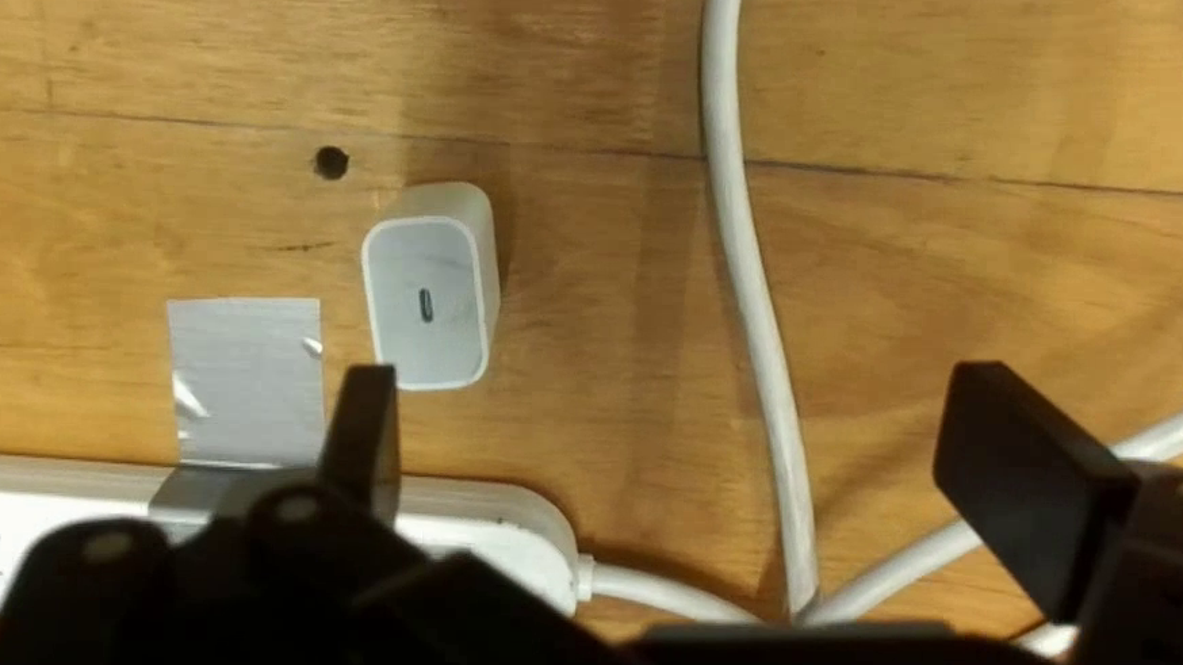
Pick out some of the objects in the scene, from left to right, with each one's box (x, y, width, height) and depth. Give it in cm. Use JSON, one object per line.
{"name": "white usb-c charger", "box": [361, 183, 138, 208], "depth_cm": 22.3}
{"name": "white power cable", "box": [577, 555, 182, 68], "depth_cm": 30.3}

